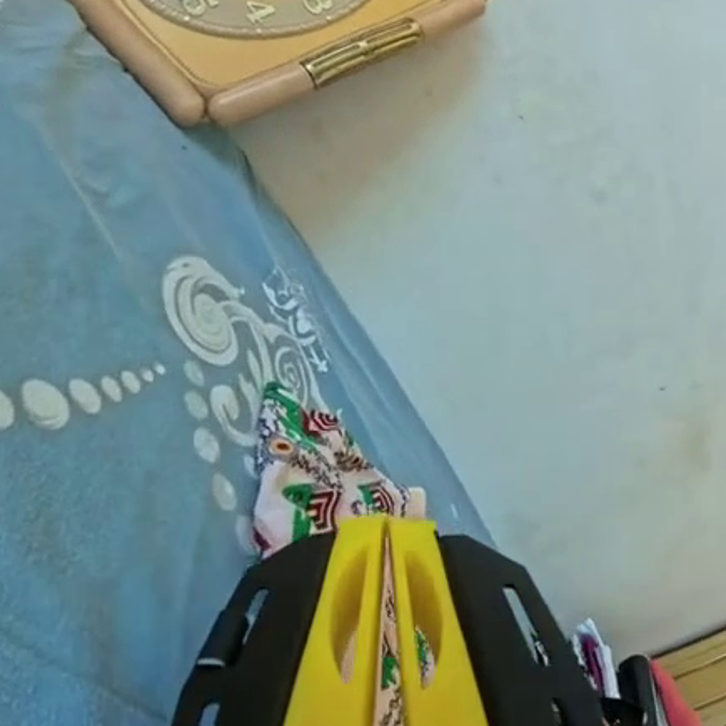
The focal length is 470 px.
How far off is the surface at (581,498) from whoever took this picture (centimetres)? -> 92.9 cm
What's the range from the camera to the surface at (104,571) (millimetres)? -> 136 mm
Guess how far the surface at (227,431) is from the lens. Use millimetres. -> 258 mm
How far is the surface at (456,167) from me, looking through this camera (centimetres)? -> 61.2 cm
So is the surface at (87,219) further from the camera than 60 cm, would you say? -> no
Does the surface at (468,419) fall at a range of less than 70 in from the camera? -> yes
